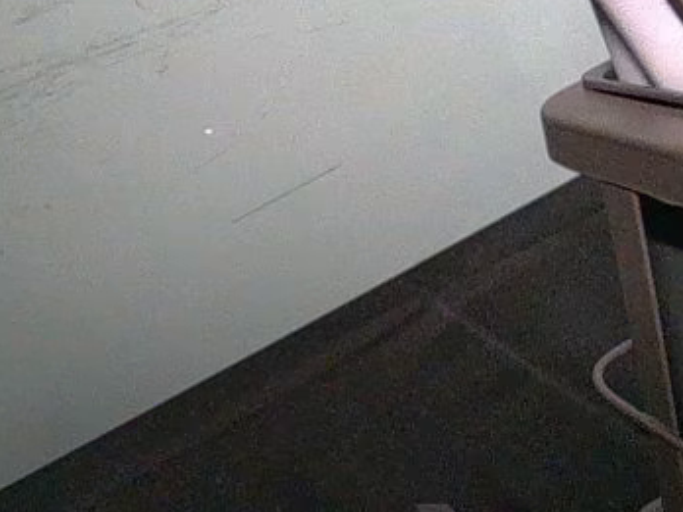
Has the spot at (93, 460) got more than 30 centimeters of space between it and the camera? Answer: Yes
